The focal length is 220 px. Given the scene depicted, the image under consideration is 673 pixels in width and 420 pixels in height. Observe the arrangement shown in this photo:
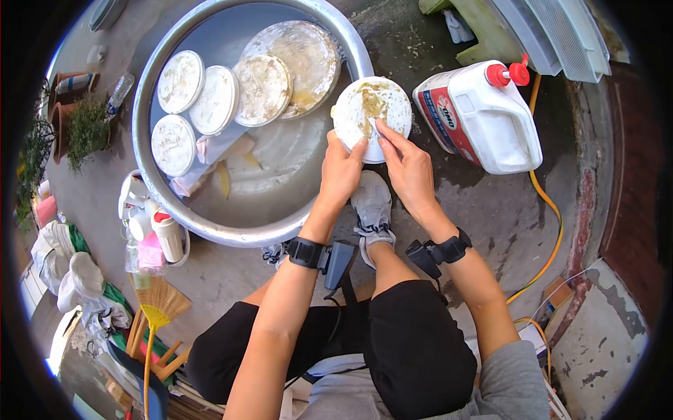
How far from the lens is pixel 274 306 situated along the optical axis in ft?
0.859

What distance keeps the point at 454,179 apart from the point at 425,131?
16.2cm

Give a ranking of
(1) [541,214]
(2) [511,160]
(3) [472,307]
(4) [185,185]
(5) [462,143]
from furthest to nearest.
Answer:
(1) [541,214]
(4) [185,185]
(5) [462,143]
(3) [472,307]
(2) [511,160]

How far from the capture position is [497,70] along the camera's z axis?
175mm

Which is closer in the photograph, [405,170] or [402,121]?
[405,170]

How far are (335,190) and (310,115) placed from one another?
233 mm

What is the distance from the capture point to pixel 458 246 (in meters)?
0.275

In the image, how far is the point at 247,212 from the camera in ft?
1.845

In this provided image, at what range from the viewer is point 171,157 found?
36.4 centimetres

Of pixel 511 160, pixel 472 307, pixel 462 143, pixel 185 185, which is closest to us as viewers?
pixel 511 160

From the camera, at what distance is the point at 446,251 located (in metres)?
0.283

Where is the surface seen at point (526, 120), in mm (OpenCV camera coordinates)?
(249, -130, 187)

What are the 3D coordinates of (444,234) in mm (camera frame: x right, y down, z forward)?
(144, 24, 280)

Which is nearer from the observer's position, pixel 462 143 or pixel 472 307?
pixel 472 307

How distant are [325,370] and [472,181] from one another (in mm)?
602

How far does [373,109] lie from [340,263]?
24.3 centimetres

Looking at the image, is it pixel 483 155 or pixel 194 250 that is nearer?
pixel 483 155

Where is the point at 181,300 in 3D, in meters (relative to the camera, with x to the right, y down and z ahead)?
(-0.738, 0.388, 0.733)

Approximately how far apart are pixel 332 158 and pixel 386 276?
0.211 m

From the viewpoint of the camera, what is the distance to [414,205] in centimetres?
29.1

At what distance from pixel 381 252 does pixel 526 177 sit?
0.576 m

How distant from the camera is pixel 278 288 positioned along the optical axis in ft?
0.887

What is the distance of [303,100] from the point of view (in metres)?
0.341
